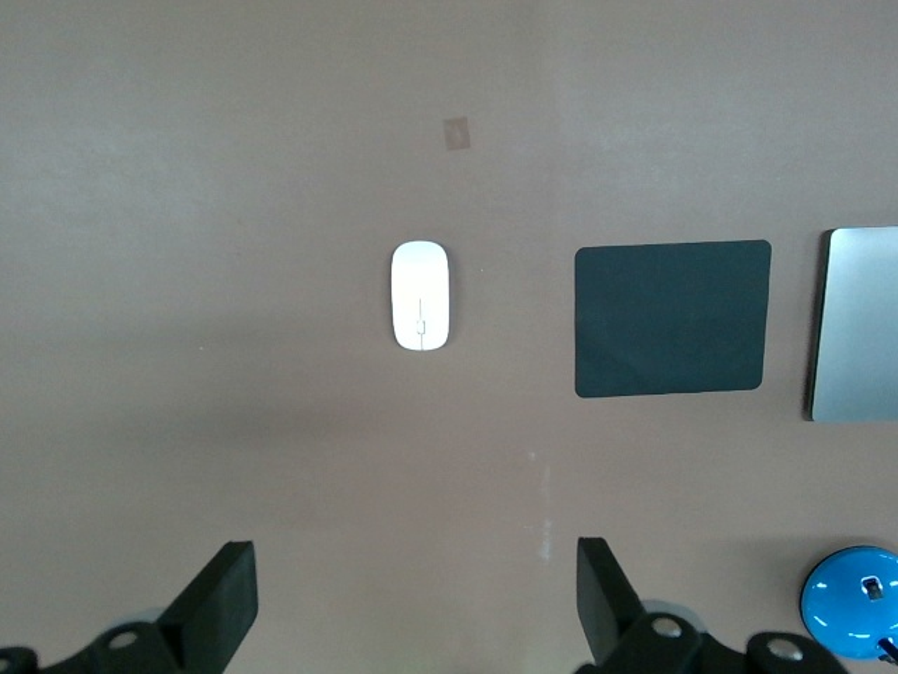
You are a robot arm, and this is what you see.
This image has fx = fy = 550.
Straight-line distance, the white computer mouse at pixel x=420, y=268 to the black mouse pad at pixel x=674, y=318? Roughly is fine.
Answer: approx. 27 cm
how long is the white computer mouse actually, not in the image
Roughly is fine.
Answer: approx. 11 cm
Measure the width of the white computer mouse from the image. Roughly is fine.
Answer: approx. 6 cm
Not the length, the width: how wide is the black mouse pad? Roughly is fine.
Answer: approx. 20 cm
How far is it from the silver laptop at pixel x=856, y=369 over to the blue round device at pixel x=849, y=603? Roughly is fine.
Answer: approx. 28 cm
